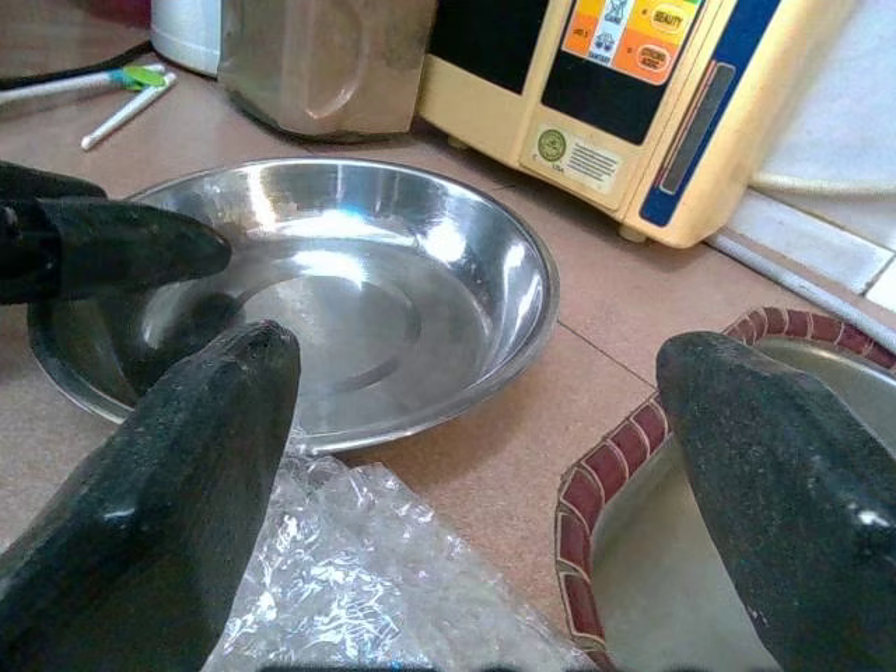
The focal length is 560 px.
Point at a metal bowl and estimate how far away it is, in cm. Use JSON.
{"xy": [412, 287], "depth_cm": 24.6}
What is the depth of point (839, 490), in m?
0.06
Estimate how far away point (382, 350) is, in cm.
22.2
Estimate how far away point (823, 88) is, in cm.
39.1
